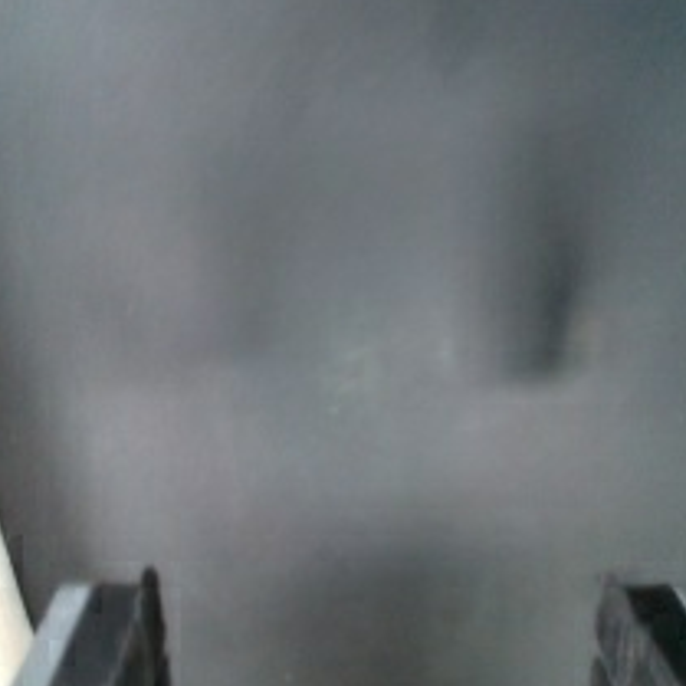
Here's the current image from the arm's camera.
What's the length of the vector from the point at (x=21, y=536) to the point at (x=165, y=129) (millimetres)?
roughly 60 millimetres

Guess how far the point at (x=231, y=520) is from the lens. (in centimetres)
10.4 centimetres from the camera.

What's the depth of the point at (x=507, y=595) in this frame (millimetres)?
It's about 111 millimetres away.

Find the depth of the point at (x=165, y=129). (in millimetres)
About 80 millimetres from the camera.

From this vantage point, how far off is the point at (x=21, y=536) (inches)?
It's roughly 4.1 inches from the lens.

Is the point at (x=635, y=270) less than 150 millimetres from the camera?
Yes

